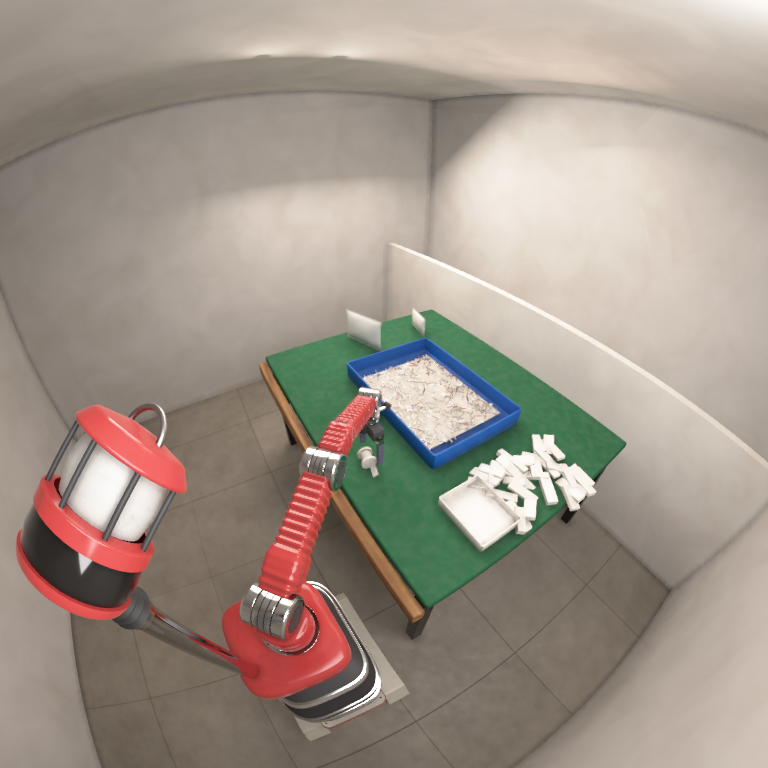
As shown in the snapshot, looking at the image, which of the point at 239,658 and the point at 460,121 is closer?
the point at 239,658

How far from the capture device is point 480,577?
1696mm

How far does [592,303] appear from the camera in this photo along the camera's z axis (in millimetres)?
2021

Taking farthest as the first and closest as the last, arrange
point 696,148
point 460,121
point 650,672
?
point 460,121
point 696,148
point 650,672

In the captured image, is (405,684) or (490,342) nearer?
(405,684)

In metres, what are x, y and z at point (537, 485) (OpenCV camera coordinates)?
(0.637, 0.421, 1.326)

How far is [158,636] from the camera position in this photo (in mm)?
367

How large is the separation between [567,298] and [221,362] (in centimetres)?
280.3

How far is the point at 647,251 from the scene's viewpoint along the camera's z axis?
154.5 cm

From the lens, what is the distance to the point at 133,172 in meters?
1.66

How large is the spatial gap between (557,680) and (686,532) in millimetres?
1047

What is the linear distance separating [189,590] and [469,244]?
3.29 m

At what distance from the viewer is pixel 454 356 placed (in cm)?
210.2

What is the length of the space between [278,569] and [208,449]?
2.06m

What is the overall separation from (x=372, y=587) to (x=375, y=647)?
1.318 ft

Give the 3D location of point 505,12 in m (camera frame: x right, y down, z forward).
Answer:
(0.390, -1.192, 0.624)

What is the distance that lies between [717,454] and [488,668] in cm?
151.2

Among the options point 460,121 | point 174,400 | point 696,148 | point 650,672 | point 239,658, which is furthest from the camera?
point 174,400

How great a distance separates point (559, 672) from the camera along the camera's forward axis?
3.914 feet

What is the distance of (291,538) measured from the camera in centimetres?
76.4

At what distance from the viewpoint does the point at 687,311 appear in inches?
56.70

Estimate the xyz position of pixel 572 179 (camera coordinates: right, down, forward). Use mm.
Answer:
(1217, -1320, 1781)

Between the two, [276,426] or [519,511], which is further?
[276,426]
